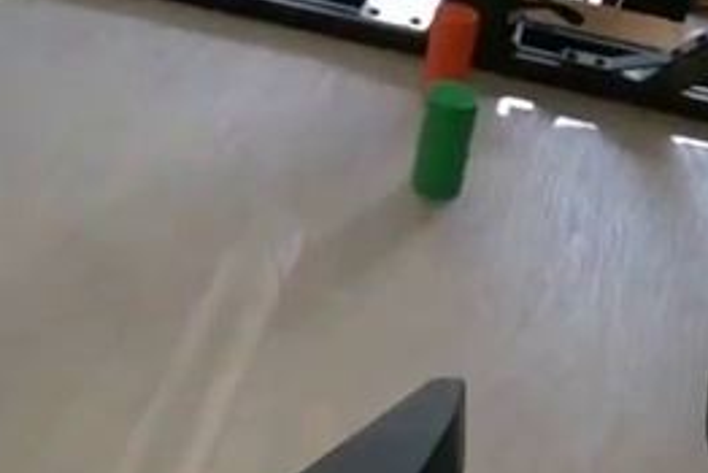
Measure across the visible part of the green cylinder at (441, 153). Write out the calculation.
Actual size ≈ 6.8 cm
Edges: (432, 199), (456, 82)
Size in the image = sqrt((456 - 432)^2 + (199 - 82)^2) = 119 px
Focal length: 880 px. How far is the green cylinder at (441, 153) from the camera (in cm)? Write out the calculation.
Distance from the camera = focal length * actual size / size in the image = 880 * 6.8 / 119 = 50.3 cm
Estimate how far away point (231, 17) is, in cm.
62.8
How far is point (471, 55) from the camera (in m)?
0.581
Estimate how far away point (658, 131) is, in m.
0.614
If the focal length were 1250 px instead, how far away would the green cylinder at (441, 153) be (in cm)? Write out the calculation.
Distance from the camera = focal length * actual size / size in the image = 1250 * 6.8 / 119 = 71.4 cm
